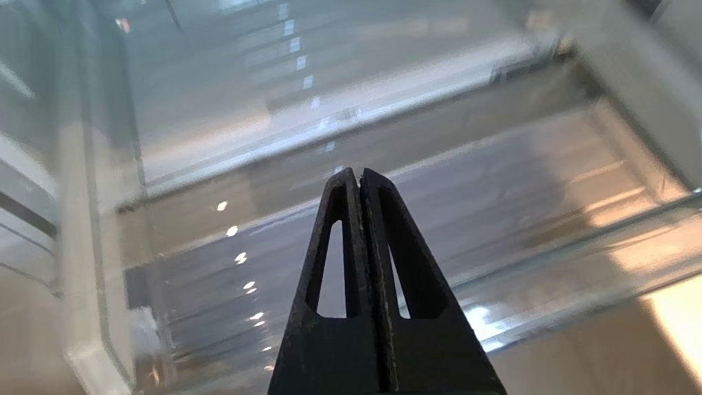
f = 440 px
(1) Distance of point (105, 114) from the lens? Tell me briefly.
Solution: It's roughly 38.3cm from the lens.
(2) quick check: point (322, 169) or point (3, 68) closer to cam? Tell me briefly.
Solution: That would be point (3, 68).
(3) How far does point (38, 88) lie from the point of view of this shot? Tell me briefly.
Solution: It's roughly 34.1cm from the lens.
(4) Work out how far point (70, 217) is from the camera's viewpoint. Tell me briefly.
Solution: About 31.1cm.
